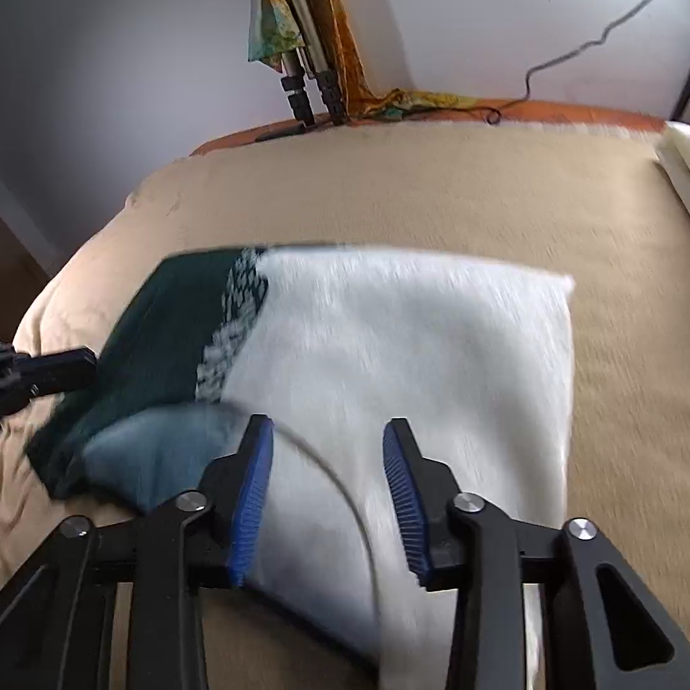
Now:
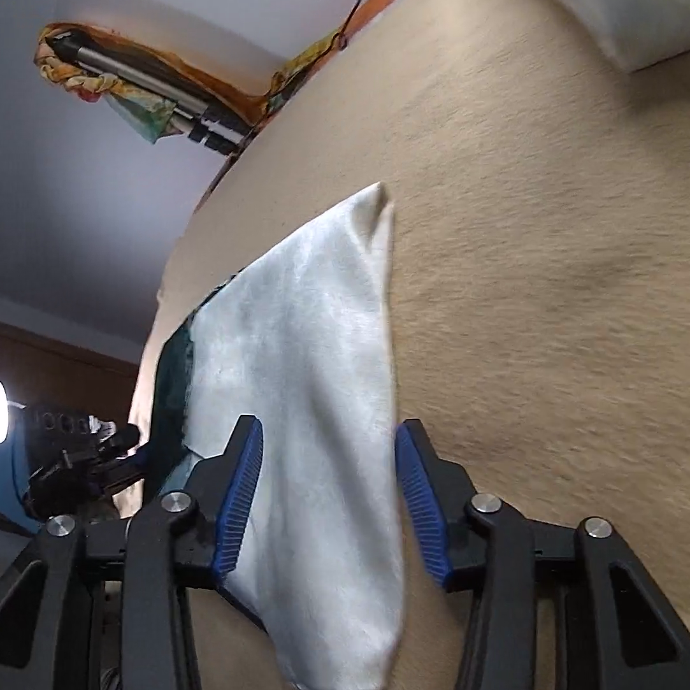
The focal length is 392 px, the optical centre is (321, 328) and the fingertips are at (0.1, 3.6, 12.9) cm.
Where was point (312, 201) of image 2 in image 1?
[458, 236]
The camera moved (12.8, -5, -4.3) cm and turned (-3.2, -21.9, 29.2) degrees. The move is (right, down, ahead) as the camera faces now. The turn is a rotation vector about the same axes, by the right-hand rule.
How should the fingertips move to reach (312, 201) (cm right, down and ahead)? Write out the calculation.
In image 1: (458, 236)
Lens distortion: small
Corrected for the turn = (458, 236) rotated by (3.2, 21.9, -29.2) degrees = (568, 79)
Shift in x = 568 - 312 = 256 px
Pixels from centre = 568 - 321 = 247 px
Depth = (focal length * move right - pixels from centre * move ahead) / shift = (392 * 12.8 - 247 * (-4.3)) / 256 = (5017.6 - (-1062.1)) / 256 = 6079.7 / 256 = 23.7 cm
Right of the camera ≈ -0.6 cm
Down from the camera ≈ -8.0 cm
Offset = (right, down, depth) - fingertips = (-0.6, -8.0, 23.7) - (0.1, 3.6, 12.9) = (-0.7, -11.6, 10.8) cm
Between the fingers? no
